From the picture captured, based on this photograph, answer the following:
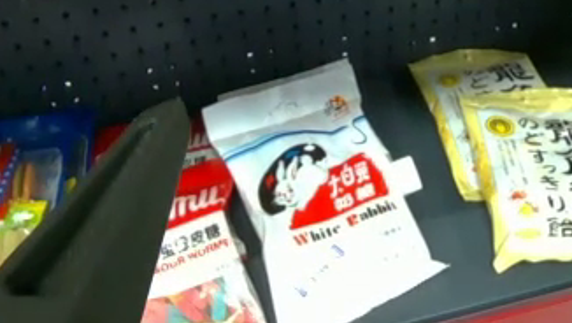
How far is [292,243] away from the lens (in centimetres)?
45.0

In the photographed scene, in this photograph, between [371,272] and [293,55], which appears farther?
[293,55]

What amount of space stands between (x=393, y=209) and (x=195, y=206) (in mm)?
156

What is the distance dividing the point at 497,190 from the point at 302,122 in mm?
180

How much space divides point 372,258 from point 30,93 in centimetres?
35.3

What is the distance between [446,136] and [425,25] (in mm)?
127

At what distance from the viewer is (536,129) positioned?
0.509 meters

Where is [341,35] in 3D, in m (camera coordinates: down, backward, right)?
(-0.126, -0.576, 0.057)

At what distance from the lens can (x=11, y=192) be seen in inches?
20.18

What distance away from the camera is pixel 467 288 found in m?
0.443

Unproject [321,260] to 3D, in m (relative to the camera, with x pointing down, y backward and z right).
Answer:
(0.077, -0.446, 0.029)

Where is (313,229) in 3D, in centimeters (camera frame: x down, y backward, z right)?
(5.4, -45.5, 2.3)

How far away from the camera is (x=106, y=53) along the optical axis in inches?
21.69

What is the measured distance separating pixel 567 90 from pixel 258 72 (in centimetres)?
31.3

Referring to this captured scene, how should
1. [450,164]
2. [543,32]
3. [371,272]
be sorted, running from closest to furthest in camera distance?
[371,272] < [450,164] < [543,32]

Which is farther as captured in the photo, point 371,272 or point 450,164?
point 450,164

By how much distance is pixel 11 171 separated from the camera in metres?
0.529

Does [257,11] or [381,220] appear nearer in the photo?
[381,220]

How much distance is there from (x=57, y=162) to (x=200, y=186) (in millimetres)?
144

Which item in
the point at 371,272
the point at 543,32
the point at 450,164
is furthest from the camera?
the point at 543,32

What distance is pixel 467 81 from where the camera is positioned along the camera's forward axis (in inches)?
22.28

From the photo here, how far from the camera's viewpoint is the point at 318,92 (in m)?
0.525

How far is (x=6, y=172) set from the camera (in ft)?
1.730
